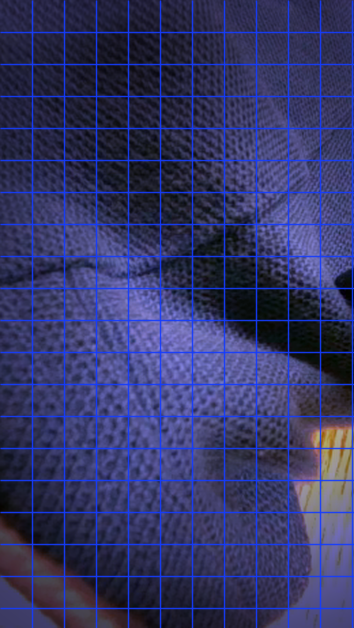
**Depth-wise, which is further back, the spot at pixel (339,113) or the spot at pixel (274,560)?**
the spot at pixel (339,113)

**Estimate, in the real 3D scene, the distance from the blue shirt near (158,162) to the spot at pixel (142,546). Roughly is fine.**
63 millimeters

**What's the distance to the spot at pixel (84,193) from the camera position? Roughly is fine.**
81 millimeters

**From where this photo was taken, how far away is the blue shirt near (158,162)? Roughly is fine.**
80 millimeters

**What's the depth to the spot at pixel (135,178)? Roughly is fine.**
81 millimeters

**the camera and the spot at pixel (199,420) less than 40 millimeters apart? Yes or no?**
no

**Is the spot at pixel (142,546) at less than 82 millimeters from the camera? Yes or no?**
yes

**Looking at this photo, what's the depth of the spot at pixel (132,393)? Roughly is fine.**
67 millimeters

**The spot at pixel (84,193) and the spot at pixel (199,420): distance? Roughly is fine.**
45 millimeters

